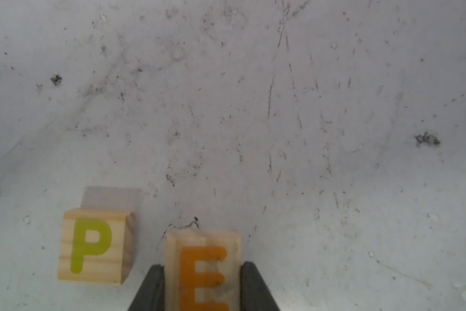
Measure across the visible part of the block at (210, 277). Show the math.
Actual size ≈ 2.7 cm
Edge pixels: (165, 277), (239, 278)
Size in the image = √((239 − 165)² + (278 − 277)²) = 74 px
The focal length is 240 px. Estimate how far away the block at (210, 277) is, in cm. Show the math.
Distance = focal length × actual size ÷ size in the image = 240 × 2.7 ÷ 74 = 8.8 cm
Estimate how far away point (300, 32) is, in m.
0.131
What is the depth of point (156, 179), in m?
0.125
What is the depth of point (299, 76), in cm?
12.9
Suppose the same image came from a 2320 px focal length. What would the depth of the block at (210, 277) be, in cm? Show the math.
Distance = focal length × actual size ÷ size in the image = 2320 × 2.7 ÷ 74 = 84.6 cm
